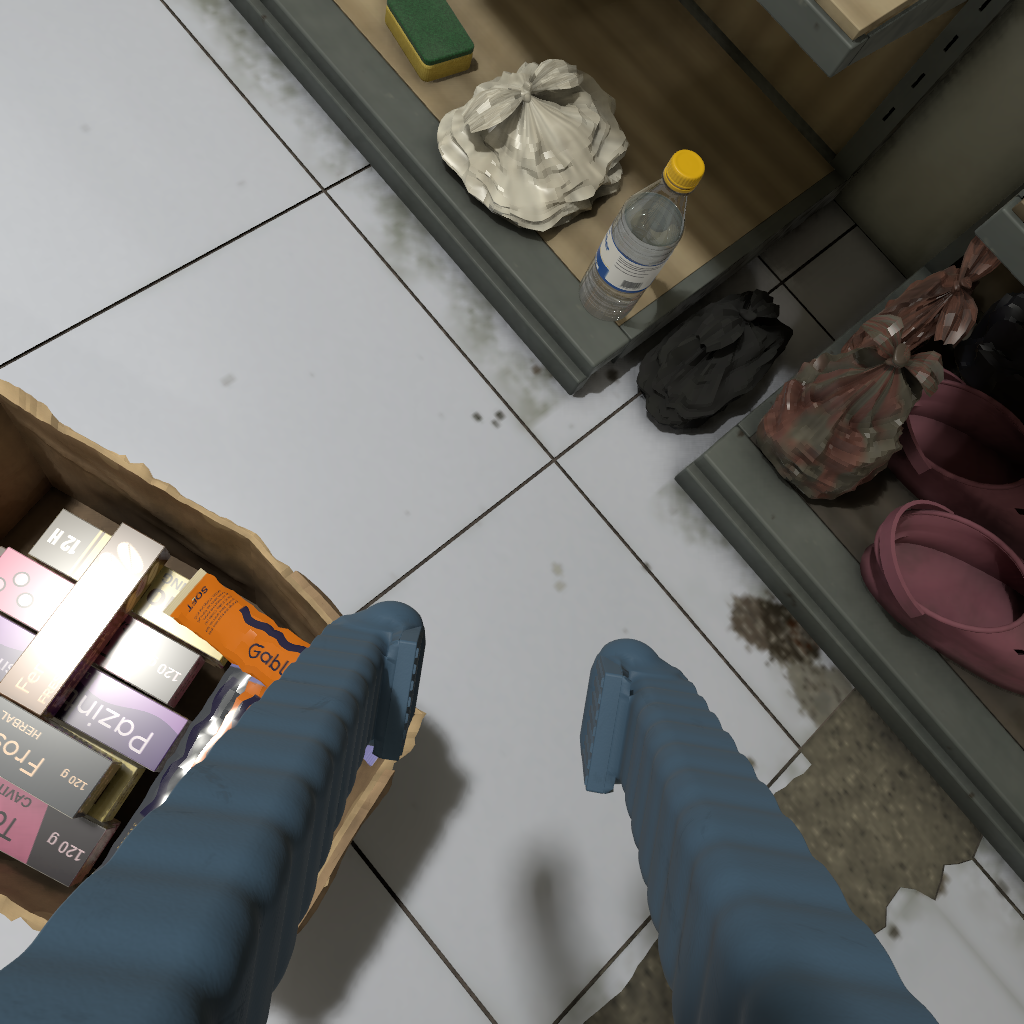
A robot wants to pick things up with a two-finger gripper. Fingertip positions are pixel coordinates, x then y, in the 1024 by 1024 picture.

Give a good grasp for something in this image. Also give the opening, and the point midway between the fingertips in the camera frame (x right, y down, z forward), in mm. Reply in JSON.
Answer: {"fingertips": [[648, 171], [698, 204]], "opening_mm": 53, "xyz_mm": [143, -287, 753]}

